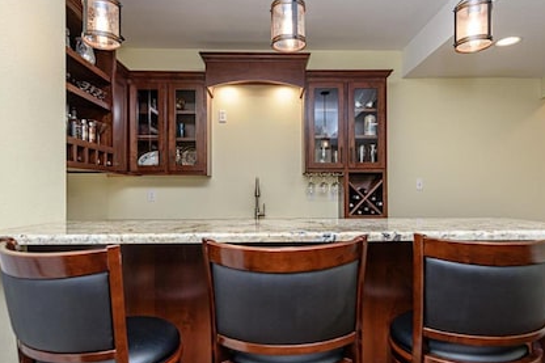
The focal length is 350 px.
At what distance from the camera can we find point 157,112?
3.22 metres

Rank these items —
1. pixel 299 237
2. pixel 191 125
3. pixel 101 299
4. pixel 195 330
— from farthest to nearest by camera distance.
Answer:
pixel 191 125
pixel 195 330
pixel 299 237
pixel 101 299

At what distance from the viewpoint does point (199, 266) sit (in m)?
1.31

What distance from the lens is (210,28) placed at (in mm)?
3043

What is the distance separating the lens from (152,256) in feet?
4.25

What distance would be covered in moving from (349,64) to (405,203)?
5.04ft

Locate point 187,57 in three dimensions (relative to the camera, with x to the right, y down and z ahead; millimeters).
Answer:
(-865, -1251, 3493)

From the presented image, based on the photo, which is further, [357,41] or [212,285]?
[357,41]

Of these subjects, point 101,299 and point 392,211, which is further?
point 392,211

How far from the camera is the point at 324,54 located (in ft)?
11.9

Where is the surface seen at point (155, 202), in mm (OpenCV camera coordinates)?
(-1205, 217, 3472)

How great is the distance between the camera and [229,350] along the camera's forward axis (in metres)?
0.96

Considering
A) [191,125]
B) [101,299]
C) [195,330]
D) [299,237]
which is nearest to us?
[101,299]

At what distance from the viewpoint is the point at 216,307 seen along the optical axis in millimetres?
912

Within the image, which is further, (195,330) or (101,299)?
(195,330)

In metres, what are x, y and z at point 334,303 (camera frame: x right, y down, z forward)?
(0.15, 0.31, 0.89)

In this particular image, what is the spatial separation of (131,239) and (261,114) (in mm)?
2695

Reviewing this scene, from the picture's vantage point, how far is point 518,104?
3805mm

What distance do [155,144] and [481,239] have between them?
2.77 meters

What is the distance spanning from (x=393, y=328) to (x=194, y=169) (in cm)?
244

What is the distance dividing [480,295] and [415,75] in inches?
123

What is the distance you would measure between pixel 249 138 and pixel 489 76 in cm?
252

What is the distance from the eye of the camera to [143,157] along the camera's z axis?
126 inches
